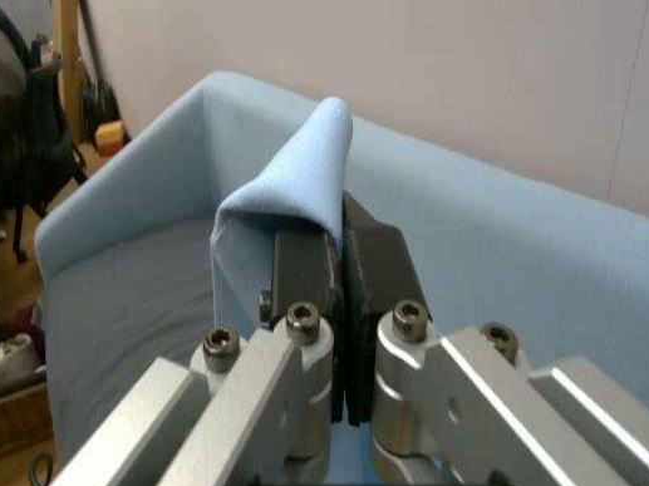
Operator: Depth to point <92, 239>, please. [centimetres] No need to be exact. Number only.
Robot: 125
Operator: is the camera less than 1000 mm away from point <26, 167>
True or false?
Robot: false
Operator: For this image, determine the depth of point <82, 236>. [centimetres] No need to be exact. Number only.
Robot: 124
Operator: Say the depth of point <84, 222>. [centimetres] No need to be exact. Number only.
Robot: 124
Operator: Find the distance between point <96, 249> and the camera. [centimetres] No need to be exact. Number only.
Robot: 126
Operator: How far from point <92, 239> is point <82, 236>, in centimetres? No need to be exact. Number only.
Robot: 3
